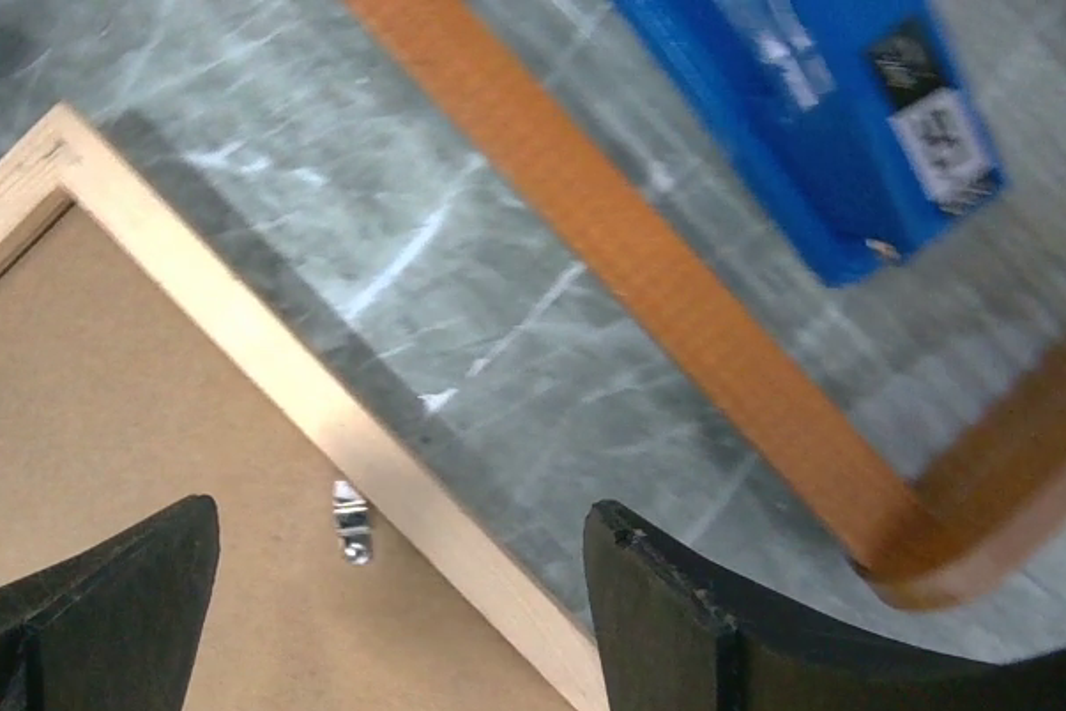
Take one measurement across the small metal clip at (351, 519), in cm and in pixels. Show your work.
True span ≈ 2.1 cm
Opposite edges: (348, 482), (355, 564)
Apparent span = √((355 − 348)² + (564 − 482)²) = 82 px
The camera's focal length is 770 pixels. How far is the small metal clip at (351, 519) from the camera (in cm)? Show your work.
Distance from the camera = focal length × true span / apparent span = 770 × 2.1 / 82 = 19.7 cm
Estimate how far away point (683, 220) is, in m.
0.204
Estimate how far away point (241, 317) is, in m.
0.186
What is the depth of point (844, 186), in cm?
16.2
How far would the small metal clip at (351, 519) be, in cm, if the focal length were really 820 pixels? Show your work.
Distance from the camera = focal length × true span / apparent span = 820 × 2.1 / 82 = 21.0 cm
